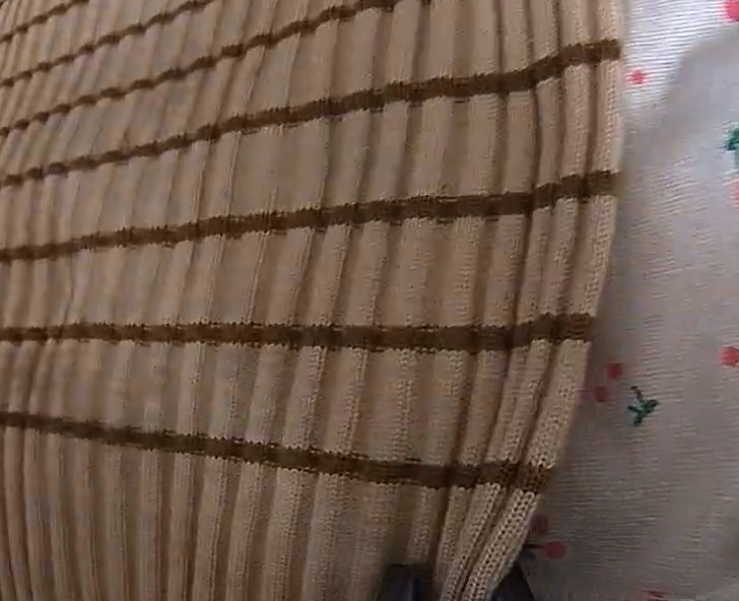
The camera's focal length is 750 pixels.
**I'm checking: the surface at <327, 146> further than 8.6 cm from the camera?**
Yes.

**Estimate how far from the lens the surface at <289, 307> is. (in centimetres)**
16.9

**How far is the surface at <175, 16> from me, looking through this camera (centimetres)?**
22.7

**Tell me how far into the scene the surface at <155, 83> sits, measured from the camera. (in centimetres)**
21.5

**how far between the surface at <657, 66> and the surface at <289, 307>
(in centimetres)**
9.6

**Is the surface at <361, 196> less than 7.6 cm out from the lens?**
No.

